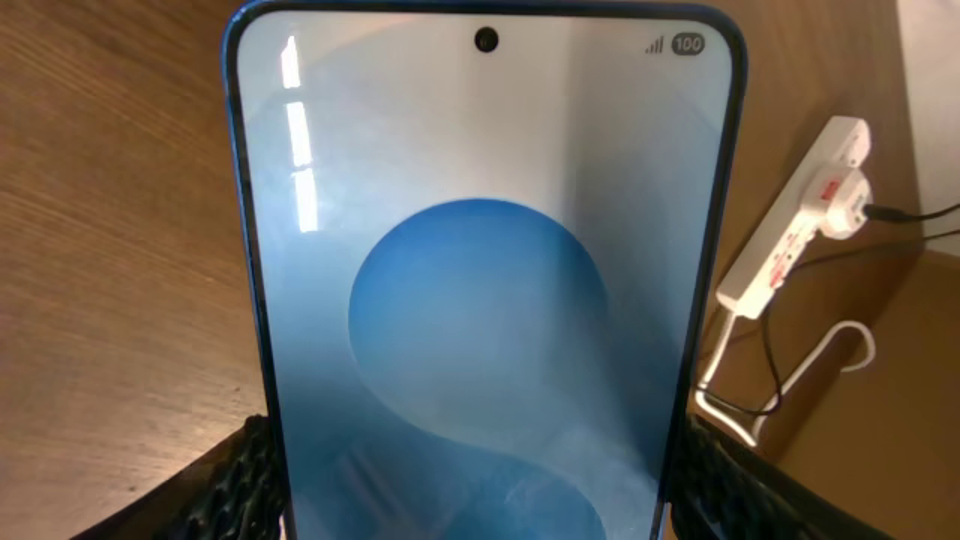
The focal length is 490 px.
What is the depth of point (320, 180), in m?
0.075
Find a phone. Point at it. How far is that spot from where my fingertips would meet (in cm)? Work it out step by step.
Where the fingertips would meet: at (475, 443), depth ≈ 9.5 cm
Phone: at (485, 143), depth ≈ 7.4 cm
Ahead = object depth - fingertip depth = 7.4 - 9.5 = -2.1 cm
Right of the fingertips ≈ 0.2 cm
Down from the fingertips ≈ -5.3 cm
Distance = √(ahead² + right² + down²) = √((-2.1)² + 0.2² + (-5.3)²) = 5.7 cm
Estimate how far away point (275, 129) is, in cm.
7.2
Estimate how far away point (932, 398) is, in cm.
68.3
